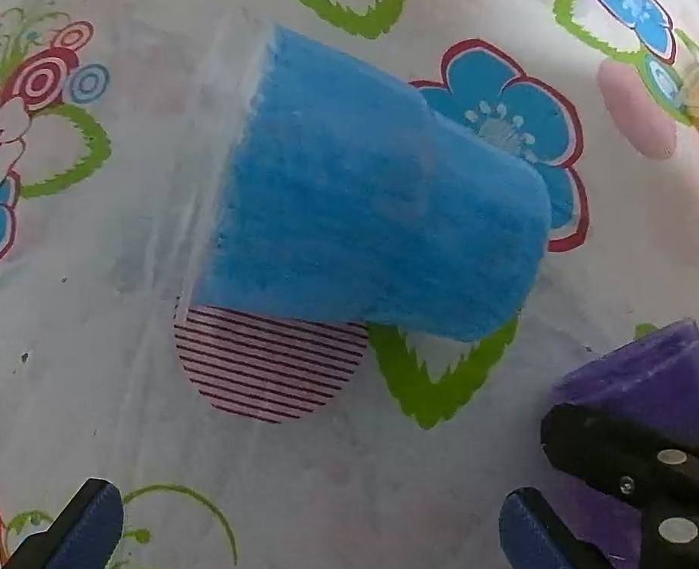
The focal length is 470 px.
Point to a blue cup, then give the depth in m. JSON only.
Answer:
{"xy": [371, 208], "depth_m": 0.082}

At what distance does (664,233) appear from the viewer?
0.574ft

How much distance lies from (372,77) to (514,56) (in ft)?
0.399

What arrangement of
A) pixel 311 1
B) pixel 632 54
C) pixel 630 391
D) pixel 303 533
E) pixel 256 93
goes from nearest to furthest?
1. pixel 256 93
2. pixel 630 391
3. pixel 303 533
4. pixel 311 1
5. pixel 632 54

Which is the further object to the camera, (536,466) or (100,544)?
(536,466)

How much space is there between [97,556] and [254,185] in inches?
3.41

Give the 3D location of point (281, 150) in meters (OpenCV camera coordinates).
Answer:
(-0.011, -0.022, 0.074)

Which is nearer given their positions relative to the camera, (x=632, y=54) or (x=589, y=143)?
(x=589, y=143)

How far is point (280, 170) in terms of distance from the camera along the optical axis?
7.5cm

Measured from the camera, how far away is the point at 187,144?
0.140 m

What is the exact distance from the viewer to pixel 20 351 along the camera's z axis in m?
0.116

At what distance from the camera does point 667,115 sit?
0.193 m

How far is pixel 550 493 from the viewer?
0.141m

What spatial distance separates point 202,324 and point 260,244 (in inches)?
2.37

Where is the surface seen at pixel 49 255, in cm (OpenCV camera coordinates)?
(-9.2, -1.2, 12.4)

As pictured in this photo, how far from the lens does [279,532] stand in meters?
0.122

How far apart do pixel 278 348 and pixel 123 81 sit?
10.8 cm

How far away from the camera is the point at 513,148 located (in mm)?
164
